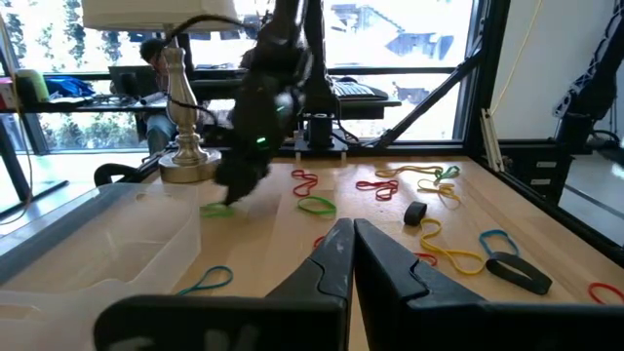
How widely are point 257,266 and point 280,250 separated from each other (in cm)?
4.1

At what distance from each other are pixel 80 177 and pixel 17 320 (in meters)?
3.50

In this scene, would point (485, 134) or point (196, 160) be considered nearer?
point (196, 160)

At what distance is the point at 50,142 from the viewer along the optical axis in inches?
130.59

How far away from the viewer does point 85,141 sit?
3299 millimetres

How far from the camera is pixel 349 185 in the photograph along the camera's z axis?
595 mm

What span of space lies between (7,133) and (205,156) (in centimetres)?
279.2

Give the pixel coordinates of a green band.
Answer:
(216, 211)

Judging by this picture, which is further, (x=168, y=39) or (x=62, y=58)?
(x=62, y=58)

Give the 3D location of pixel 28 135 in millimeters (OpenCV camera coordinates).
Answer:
(-3020, -469, 3297)

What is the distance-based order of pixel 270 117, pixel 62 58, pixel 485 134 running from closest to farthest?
pixel 270 117 → pixel 485 134 → pixel 62 58

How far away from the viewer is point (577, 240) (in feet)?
1.36

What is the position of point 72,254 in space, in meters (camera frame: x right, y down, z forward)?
(-0.306, 0.095, 0.395)

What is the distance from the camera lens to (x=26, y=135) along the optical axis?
330.1cm

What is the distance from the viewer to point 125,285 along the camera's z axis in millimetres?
254

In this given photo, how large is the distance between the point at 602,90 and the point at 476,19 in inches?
11.24

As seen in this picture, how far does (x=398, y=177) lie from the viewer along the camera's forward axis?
630mm

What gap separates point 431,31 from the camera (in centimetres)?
264.2
